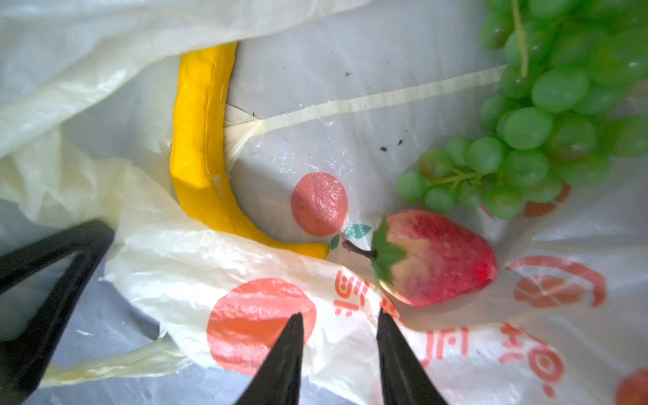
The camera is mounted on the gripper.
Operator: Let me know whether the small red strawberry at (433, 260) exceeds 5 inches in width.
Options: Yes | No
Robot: No
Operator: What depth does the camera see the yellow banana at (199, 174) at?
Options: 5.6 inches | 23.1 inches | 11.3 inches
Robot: 5.6 inches
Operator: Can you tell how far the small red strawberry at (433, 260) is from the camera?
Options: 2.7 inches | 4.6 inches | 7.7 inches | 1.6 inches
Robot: 4.6 inches
